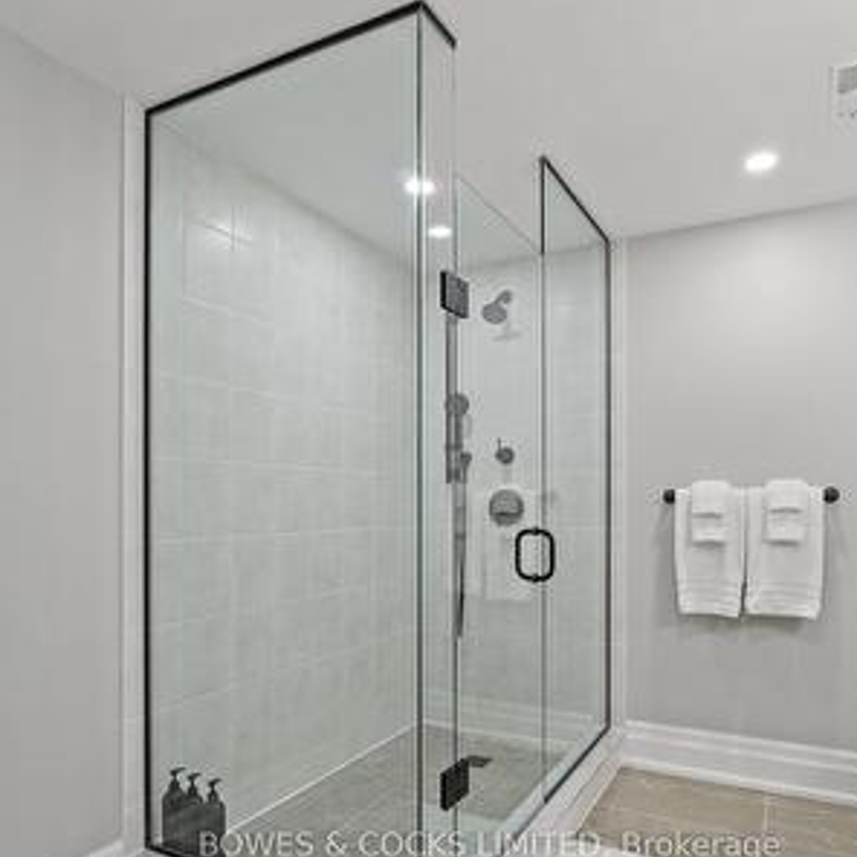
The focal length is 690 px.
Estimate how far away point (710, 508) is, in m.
2.818
